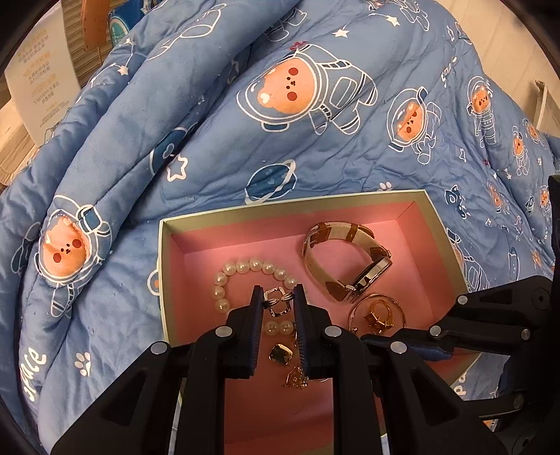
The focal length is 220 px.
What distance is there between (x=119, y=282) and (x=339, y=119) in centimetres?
21.5

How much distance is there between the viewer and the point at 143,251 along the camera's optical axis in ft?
0.449

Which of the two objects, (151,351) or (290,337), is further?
(290,337)

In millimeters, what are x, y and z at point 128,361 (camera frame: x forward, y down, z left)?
(99, 85, 102)

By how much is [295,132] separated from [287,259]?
0.317ft

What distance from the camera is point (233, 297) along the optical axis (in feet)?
0.455

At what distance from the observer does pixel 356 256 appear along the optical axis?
0.540ft

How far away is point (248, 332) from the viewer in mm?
82

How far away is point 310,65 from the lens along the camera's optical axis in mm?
118

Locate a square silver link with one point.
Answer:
[277, 303]

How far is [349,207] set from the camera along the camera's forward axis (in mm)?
146

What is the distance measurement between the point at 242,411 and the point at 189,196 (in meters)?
0.164

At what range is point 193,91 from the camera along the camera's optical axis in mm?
111

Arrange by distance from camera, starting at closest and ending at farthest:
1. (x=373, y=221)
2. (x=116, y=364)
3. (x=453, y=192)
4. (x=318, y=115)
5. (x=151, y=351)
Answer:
1. (x=151, y=351)
2. (x=116, y=364)
3. (x=318, y=115)
4. (x=373, y=221)
5. (x=453, y=192)

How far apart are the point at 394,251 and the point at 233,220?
14.2cm

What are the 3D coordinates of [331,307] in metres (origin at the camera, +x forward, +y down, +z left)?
(0.145, 0.051, -0.037)

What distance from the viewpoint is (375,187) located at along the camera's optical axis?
20.1 cm

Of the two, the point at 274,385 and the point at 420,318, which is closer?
the point at 274,385
